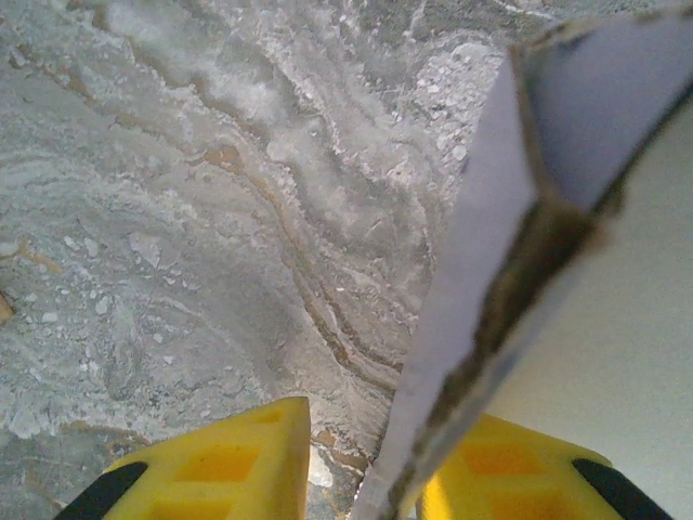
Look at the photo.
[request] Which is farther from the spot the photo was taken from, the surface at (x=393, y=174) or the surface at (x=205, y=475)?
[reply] the surface at (x=393, y=174)
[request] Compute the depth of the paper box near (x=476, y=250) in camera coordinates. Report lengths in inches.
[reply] ~4.6 inches
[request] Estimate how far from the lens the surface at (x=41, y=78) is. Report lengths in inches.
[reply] ~4.6 inches
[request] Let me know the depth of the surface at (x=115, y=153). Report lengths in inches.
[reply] ~4.7 inches
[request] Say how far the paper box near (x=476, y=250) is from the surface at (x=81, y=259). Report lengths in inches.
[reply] ~4.4 inches
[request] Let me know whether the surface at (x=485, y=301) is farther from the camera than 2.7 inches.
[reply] yes
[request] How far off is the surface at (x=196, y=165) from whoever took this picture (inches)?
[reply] ~4.7 inches
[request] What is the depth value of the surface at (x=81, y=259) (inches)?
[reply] ~4.8 inches
